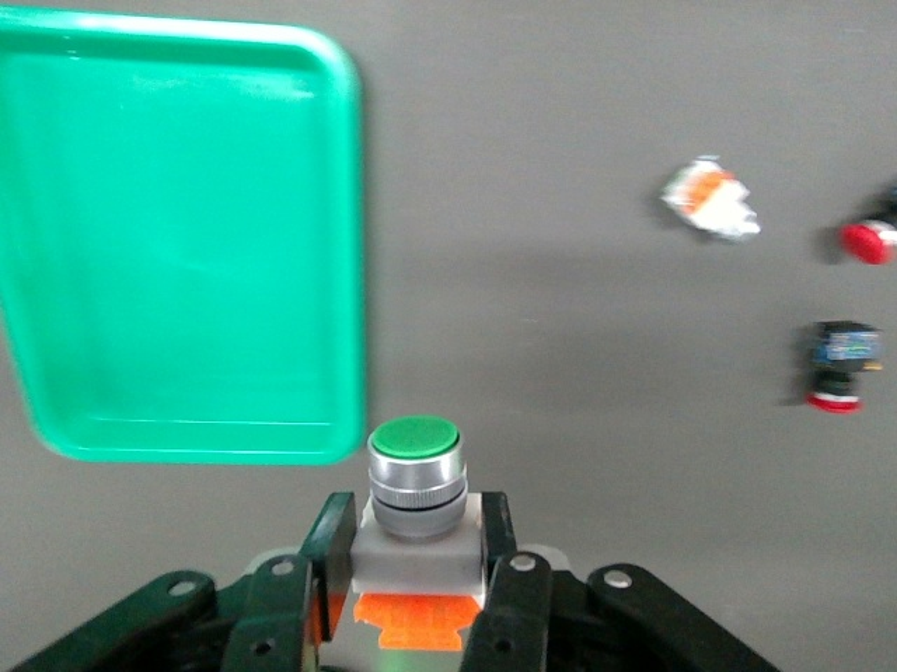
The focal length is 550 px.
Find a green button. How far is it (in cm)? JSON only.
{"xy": [412, 437], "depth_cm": 15.0}
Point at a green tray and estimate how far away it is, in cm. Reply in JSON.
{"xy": [182, 280], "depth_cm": 42.5}
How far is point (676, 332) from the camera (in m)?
0.462
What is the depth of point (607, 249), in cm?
43.2
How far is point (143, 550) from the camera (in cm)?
52.5
